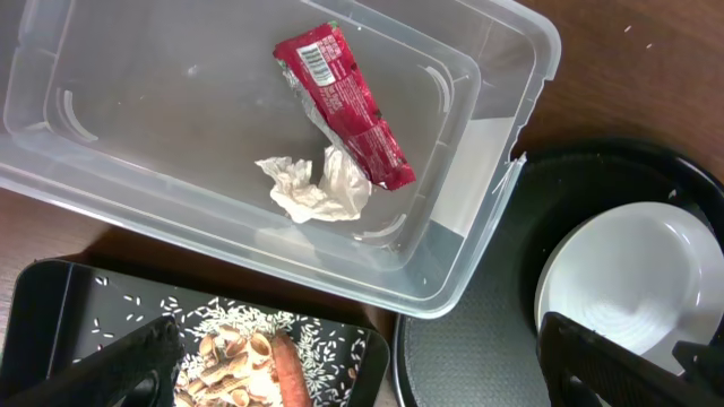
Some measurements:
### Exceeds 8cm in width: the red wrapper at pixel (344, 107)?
No.

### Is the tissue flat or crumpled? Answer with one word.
Crumpled

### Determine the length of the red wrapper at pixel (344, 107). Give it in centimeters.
around 12.8cm

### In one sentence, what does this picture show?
It shows a top-down view of a table with a clear plastic bin containing litter, a black tray of food pieces and a dark pan holding a white dish, with a gripper at the bottom edge.

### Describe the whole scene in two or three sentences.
A clear plastic container holding a red wrapper and a crumpled white tissue sits on a brown wooden surface. Below it is a black tray with scattered white grains, pasta-like pieces and a reddish-brown sausage-shaped item, and to the right is a dark round pan with a white dish in it. Dark gripper fingers reach in from the bottom of the view.

